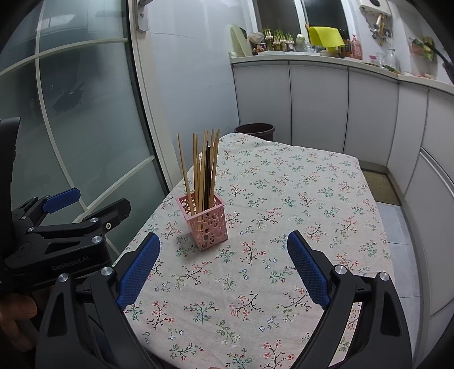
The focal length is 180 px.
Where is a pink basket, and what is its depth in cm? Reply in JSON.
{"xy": [207, 227], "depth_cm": 32.6}
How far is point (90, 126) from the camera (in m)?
0.289
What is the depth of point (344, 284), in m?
0.054
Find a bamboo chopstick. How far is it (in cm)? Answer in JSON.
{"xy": [189, 199], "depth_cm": 34.6}
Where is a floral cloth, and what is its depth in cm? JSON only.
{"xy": [234, 304], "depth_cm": 24.6}
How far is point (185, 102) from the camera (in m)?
0.728
